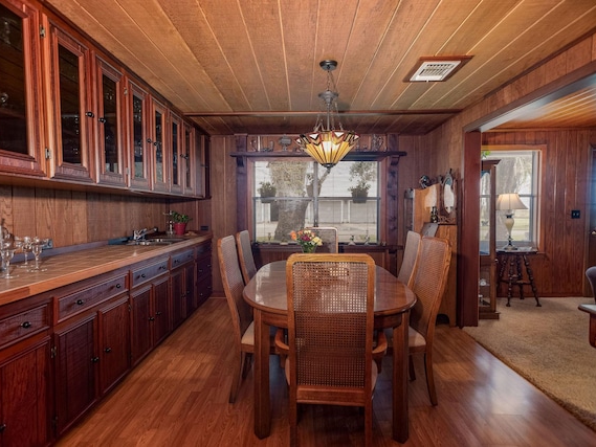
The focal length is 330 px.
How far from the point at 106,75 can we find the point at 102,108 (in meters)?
0.26

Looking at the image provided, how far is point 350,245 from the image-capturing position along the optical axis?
4.80m

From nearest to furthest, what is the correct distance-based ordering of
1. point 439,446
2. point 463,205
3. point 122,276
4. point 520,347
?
point 439,446, point 122,276, point 520,347, point 463,205

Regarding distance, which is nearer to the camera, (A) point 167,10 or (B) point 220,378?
(A) point 167,10

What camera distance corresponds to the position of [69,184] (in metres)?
2.15

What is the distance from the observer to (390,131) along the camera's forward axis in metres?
4.65

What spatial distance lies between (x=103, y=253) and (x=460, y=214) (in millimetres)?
3555

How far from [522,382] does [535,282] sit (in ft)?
9.31

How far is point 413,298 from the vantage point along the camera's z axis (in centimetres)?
191

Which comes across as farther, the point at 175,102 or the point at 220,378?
the point at 175,102

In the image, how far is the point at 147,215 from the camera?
397cm

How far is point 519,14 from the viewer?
1.89m

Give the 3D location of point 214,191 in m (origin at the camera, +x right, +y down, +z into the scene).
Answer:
(-1.27, -0.49, 4.91)

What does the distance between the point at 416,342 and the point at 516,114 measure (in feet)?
7.46

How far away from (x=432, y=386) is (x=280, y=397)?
1.02 metres

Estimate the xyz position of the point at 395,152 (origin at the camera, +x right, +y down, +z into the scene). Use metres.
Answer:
(1.38, -1.01, 4.68)

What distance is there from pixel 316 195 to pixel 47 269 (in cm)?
361

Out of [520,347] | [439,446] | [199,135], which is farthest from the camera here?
[199,135]

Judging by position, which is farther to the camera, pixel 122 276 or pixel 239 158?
pixel 239 158

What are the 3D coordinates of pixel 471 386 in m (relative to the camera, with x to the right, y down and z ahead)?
(1.27, 1.20, 2.43)

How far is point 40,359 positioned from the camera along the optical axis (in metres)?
1.57

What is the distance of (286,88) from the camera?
9.82 ft

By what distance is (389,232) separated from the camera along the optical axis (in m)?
4.82
